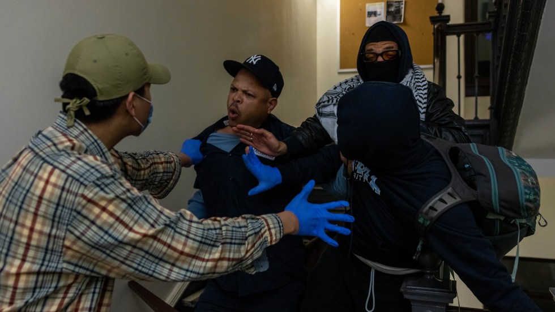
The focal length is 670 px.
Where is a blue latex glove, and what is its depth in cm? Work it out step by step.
Position in the image: (317, 216)
Opposite edges: (291, 200), (348, 234)
Apparent size = sqrt((348 - 291)^2 + (234 - 200)^2) = 66 px
Physical size ≈ 18.3 cm
Depth = focal length * physical size / apparent size = 670 * 18.3 / 66 = 185.8 cm
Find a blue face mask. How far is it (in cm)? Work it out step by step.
Position in the image: (149, 114)
Opposite edges: (141, 132), (146, 99)
Apparent size = sqrt((146 - 141)^2 + (132 - 99)^2) = 33 px
Physical size ≈ 8.9 cm
Depth = focal length * physical size / apparent size = 670 * 8.9 / 33 = 180.7 cm
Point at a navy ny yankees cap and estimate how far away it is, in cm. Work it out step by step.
Position in the image: (259, 71)
Opposite edges: (224, 60), (282, 81)
Apparent size = sqrt((282 - 224)^2 + (81 - 60)^2) = 62 px
Physical size ≈ 21.9 cm
Depth = focal length * physical size / apparent size = 670 * 21.9 / 62 = 236.7 cm
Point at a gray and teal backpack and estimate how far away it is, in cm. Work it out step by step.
Position in the image: (487, 192)
Opposite edges: (422, 137), (545, 225)
Apparent size = sqrt((545 - 422)^2 + (225 - 137)^2) = 151 px
Physical size ≈ 39.4 cm
Depth = focal length * physical size / apparent size = 670 * 39.4 / 151 = 174.8 cm
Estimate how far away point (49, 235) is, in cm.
152.6
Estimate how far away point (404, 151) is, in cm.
178.7
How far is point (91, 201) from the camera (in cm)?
152.7
